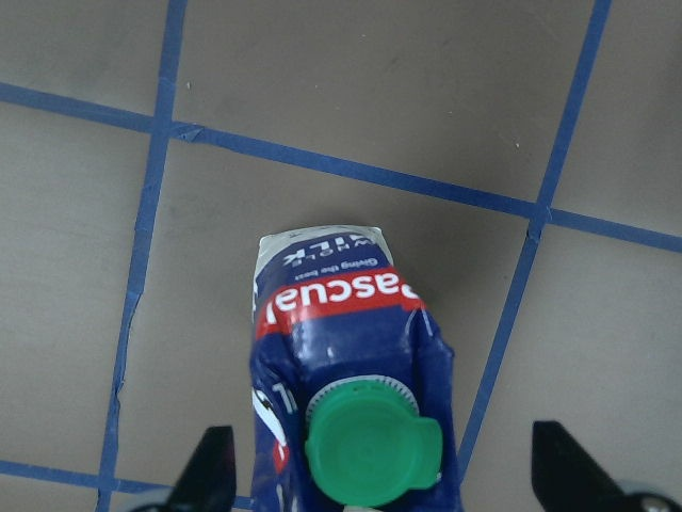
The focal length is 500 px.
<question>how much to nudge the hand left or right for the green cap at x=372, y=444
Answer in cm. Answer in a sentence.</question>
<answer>The horizontal offset in the image from the tool tip to the green cap at x=372, y=444 is 0.4 cm left.</answer>
